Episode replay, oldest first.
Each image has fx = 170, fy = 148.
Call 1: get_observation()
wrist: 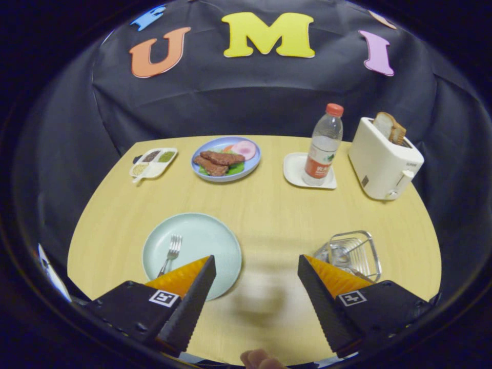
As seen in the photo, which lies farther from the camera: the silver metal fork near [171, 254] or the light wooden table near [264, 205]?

light wooden table

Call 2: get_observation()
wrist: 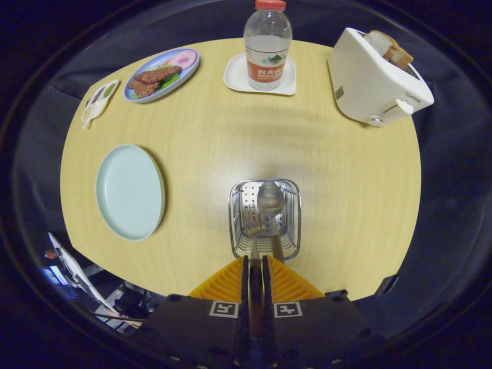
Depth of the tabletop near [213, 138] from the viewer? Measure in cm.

27.9

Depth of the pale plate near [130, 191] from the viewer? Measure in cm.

28.4

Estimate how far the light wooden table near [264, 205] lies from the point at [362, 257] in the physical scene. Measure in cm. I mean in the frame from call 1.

25.8

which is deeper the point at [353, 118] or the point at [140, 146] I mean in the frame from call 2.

point at [140, 146]

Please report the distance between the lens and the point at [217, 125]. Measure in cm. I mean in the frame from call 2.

27.8

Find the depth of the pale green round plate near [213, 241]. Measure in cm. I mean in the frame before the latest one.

30.0

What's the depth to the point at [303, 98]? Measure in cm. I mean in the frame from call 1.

53.8

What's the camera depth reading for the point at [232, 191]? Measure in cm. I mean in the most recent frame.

27.1

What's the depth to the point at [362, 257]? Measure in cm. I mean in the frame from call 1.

23.6

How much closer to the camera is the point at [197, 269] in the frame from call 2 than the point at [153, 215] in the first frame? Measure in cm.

8.5

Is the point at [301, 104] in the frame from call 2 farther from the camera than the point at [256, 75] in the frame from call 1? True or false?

False

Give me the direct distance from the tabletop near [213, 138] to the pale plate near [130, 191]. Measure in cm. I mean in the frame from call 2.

21.5

